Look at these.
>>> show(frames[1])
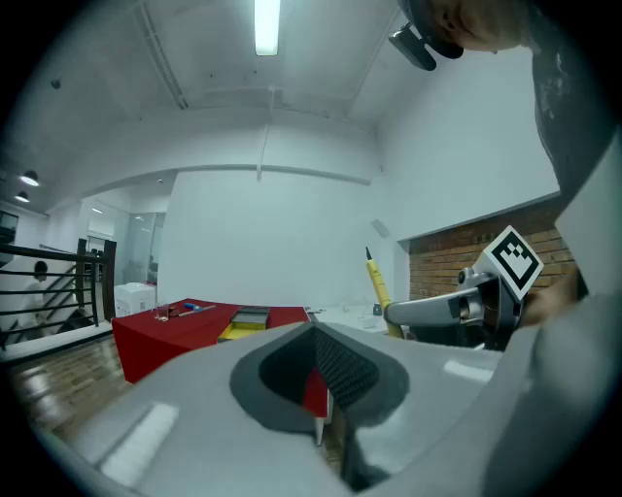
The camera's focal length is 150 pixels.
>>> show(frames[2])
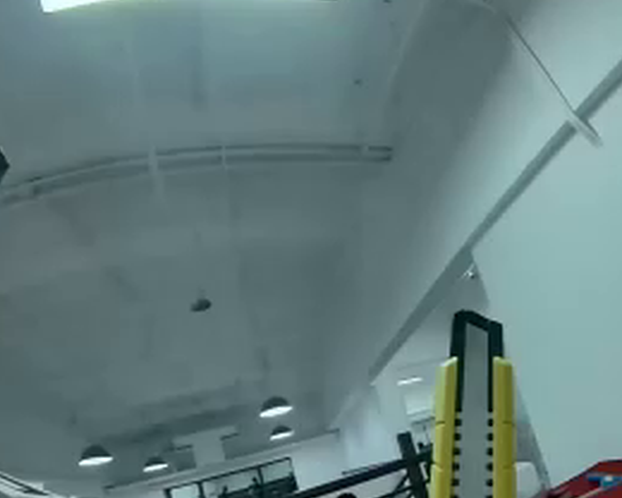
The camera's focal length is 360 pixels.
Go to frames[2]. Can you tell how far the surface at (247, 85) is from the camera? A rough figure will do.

108 inches, roughly.

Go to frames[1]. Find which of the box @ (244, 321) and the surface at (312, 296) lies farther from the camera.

The surface at (312, 296), by depth.

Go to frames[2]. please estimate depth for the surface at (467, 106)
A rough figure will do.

That's 84 inches.

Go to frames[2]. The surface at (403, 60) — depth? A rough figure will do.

About 106 inches from the camera.

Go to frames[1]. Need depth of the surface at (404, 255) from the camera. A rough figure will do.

The camera is 55 inches from the surface at (404, 255).

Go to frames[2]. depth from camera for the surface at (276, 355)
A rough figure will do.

About 240 inches from the camera.

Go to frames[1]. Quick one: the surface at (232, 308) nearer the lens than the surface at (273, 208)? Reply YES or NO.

YES

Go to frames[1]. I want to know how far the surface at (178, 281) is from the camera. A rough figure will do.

It's about 44 inches away.

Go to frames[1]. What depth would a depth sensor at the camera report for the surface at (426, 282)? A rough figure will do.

About 45 inches.

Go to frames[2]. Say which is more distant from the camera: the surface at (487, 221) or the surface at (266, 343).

The surface at (266, 343), by depth.

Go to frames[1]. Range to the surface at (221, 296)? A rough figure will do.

Depth: 46 inches.

